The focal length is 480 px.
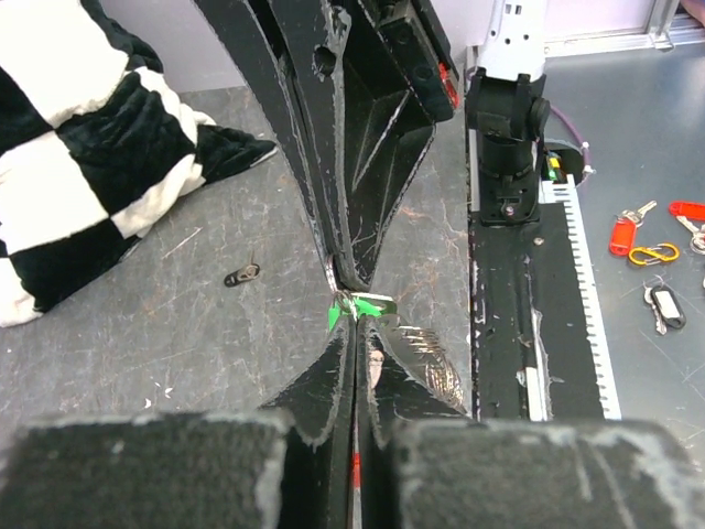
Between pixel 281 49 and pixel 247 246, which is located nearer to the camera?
pixel 281 49

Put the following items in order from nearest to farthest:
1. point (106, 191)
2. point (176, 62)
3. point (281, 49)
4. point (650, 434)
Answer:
point (650, 434), point (281, 49), point (106, 191), point (176, 62)

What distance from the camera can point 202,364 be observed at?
1.784 feet

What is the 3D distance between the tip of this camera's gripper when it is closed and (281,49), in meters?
0.096

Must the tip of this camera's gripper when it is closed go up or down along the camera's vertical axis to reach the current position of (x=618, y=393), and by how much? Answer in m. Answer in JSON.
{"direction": "down", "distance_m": 0.101}

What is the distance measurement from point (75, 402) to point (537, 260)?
550 mm

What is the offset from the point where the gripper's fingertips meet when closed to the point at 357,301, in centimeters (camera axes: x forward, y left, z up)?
(2.6, 0.0, 0.6)

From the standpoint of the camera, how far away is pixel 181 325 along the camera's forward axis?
58.2 centimetres

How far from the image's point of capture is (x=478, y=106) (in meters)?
0.519

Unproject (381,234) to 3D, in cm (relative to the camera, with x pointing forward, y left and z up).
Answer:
(18.6, -1.1, 1.2)

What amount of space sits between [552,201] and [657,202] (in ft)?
0.382

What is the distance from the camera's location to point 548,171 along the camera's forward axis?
0.613 m

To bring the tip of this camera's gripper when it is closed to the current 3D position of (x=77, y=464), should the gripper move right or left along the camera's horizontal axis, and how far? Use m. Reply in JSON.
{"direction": "left", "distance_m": 0.020}

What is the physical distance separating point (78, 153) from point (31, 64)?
0.367 ft

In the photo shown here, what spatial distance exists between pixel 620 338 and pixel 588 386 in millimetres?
64

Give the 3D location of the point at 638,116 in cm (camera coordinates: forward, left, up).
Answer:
(64.0, -39.2, 20.3)

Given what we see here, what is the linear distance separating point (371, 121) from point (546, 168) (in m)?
0.504

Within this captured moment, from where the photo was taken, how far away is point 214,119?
33.04 inches

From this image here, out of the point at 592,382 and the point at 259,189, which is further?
the point at 259,189

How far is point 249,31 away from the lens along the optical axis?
15.8cm

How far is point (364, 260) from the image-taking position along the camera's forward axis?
0.178 metres

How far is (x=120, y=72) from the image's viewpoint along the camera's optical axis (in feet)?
2.081

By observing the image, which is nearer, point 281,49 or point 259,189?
point 281,49

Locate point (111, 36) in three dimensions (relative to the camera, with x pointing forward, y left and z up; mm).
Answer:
(651, 327, 310)

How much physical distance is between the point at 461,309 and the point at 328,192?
1.253 feet

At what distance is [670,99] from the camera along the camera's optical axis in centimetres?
64.6

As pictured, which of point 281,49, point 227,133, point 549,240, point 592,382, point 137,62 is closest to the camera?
point 281,49
